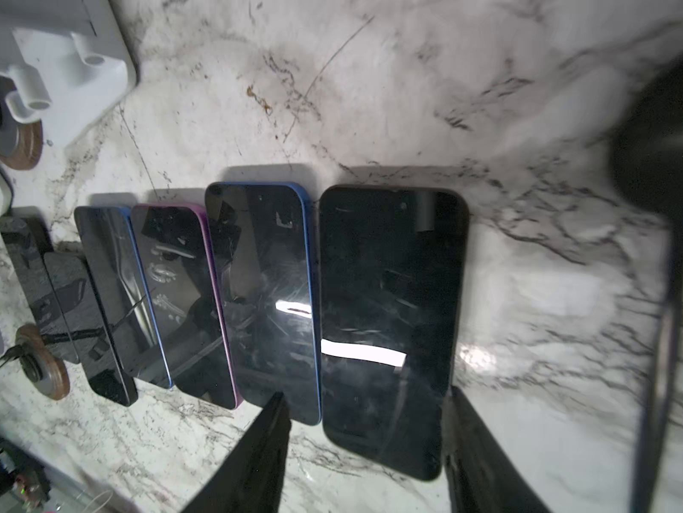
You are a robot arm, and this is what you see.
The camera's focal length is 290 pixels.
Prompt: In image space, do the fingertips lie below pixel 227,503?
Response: No.

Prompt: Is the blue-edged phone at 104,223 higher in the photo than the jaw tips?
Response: Yes.

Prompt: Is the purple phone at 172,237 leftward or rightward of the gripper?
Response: I'm going with left.

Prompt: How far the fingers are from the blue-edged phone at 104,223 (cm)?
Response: That's about 23.1 cm.

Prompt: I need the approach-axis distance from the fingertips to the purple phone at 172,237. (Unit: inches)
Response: That'd be 4.3 in.

